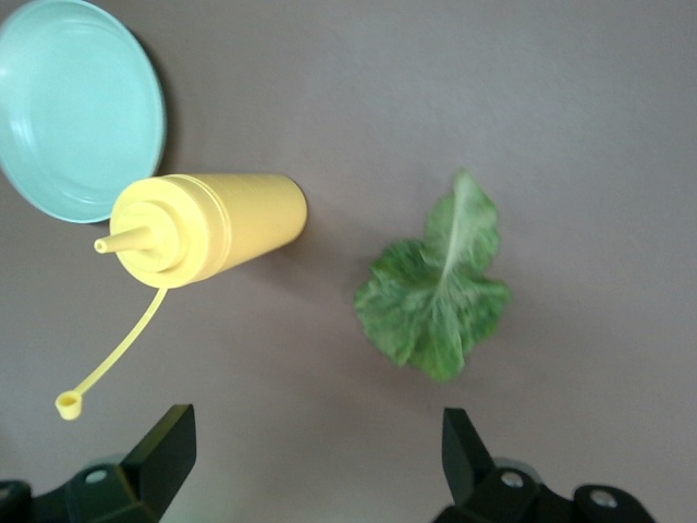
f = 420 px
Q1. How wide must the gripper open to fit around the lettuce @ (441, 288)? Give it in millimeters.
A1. 142 mm

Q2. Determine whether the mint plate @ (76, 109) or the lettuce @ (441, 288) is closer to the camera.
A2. The lettuce

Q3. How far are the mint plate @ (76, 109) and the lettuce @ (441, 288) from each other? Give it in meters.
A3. 0.388 m

